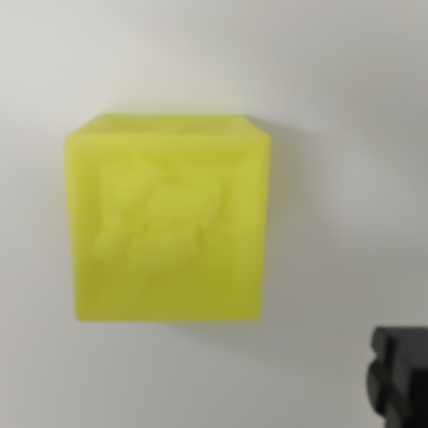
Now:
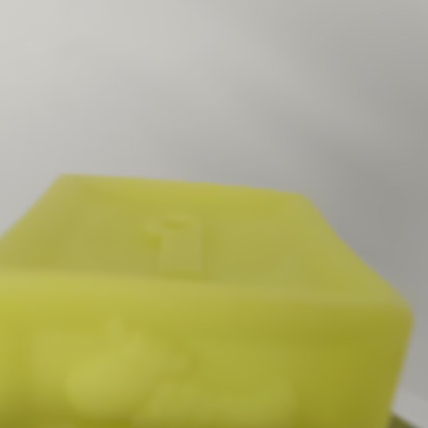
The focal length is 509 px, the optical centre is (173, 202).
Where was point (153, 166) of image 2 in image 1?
hidden
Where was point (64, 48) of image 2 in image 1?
out of view
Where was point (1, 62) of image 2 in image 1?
out of view
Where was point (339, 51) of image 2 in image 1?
out of view
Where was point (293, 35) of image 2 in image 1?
out of view
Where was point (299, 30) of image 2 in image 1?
out of view
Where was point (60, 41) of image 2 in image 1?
out of view
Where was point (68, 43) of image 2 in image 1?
out of view
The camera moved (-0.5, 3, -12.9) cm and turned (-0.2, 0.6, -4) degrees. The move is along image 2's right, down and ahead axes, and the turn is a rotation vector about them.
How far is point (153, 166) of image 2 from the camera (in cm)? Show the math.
Same point in image 1: hidden, so can't triangulate
Estimated depth ≈ 32.7 cm
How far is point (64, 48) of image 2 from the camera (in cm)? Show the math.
Same point in image 1: out of view, so can't triangulate
Estimated depth ≈ 31.0 cm
